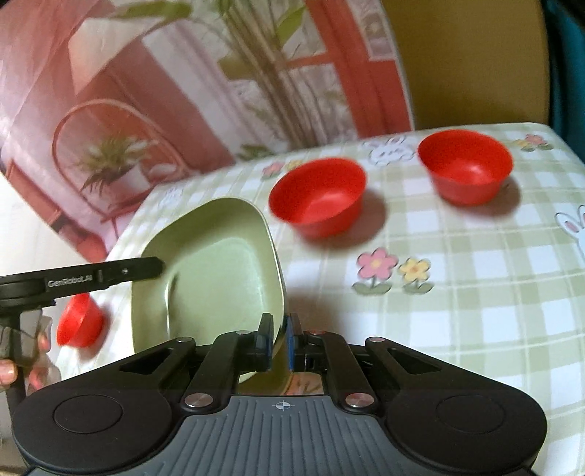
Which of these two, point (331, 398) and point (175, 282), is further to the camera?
point (175, 282)

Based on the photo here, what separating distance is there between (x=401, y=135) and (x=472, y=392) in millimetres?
459

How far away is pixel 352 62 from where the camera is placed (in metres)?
0.360

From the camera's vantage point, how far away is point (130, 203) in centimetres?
77.1

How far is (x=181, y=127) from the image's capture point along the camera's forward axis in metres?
0.540

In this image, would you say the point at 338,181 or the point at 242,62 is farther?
the point at 242,62

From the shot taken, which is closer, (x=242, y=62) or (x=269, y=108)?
(x=242, y=62)

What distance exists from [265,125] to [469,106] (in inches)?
16.37

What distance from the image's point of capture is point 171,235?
0.224 m

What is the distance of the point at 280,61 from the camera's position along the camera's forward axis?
0.387 meters

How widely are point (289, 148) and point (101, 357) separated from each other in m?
0.538

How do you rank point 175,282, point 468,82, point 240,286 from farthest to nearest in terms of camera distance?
point 468,82
point 175,282
point 240,286

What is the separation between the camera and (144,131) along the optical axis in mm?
544

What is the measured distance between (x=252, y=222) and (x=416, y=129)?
1.345ft

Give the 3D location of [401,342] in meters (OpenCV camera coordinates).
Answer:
(0.105, 0.075, 0.212)

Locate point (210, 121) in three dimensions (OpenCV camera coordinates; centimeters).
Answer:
(-14.6, -28.4, 52.2)

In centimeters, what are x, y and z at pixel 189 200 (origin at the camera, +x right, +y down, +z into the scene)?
(-18.5, -11.3, 53.9)

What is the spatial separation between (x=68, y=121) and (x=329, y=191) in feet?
2.189

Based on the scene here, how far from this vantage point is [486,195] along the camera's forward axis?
22.7 cm

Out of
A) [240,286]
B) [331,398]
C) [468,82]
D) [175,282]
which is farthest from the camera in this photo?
[468,82]

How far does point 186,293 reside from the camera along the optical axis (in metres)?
0.217

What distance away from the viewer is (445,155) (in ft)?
0.948

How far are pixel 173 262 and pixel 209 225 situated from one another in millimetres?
48
